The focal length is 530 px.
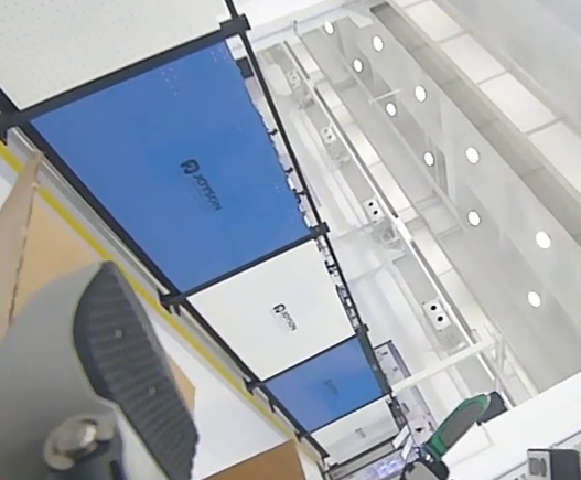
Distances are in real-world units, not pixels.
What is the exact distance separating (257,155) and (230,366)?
201.4 centimetres

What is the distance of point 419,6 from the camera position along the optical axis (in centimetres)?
719.0

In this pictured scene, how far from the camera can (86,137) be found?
276.0cm

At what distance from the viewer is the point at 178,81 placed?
2.691 m

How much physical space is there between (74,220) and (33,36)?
0.903m

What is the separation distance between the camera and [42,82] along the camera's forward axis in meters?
2.533

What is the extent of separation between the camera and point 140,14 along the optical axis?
2.445 m

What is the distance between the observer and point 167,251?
3.392 meters

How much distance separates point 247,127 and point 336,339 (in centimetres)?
223.4

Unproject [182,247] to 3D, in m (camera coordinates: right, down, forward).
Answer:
(-0.651, 0.050, 3.416)

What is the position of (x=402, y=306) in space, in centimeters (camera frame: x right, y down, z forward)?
(156.5, 91.7, 719.5)

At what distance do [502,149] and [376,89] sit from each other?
253.1cm

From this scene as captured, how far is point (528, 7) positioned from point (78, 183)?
5.212 m

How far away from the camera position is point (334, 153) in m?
7.930

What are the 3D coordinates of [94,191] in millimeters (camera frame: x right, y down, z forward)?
(-1005, -248, 2967)

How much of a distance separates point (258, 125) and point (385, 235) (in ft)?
15.931

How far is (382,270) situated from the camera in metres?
7.389

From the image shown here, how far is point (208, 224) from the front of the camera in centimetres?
335.2
